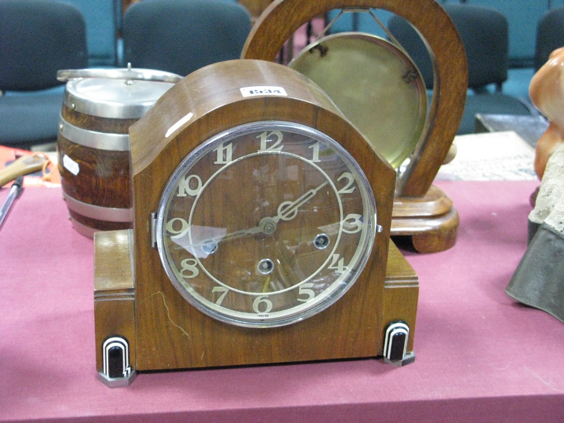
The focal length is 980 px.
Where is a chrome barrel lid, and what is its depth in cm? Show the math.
Position in the image: (114, 91)
Endpoints: (65, 92), (181, 78)
Size in pixels = sqrt((181 - 65)^2 + (92 - 78)^2) = 117 px
Real size: about 12.7 cm
Distance from the camera = focal length * real size / size in pixels = 980 * 12.7 / 117 = 106.4 cm
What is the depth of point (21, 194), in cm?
128.3
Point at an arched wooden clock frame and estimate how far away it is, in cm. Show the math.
Position in the image: (151, 287)
Endpoints: (169, 91), (298, 360)
Size in pixels = sqrt((298 - 169)^2 + (360 - 91)^2) = 298 px
Real size: about 26.7 cm
Distance from the camera = focal length * real size / size in pixels = 980 * 26.7 / 298 = 87.8 cm
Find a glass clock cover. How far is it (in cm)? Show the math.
Position in the image: (265, 224)
Endpoints: (161, 258), (370, 189)
Size in pixels = sqrt((370 - 161)^2 + (258 - 189)^2) = 220 px
Real size: about 19.5 cm
Distance from the camera = focal length * real size / size in pixels = 980 * 19.5 / 220 = 86.9 cm
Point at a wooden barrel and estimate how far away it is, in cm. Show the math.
Position in the image: (102, 141)
Endpoints: (86, 236), (116, 70)
Size in pixels = sqrt((116 - 86)^2 + (236 - 70)^2) = 169 px
Real size: about 18.4 cm
Distance from the camera = focal length * real size / size in pixels = 980 * 18.4 / 169 = 106.7 cm
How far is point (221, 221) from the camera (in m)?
0.863
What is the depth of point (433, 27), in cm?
108.1
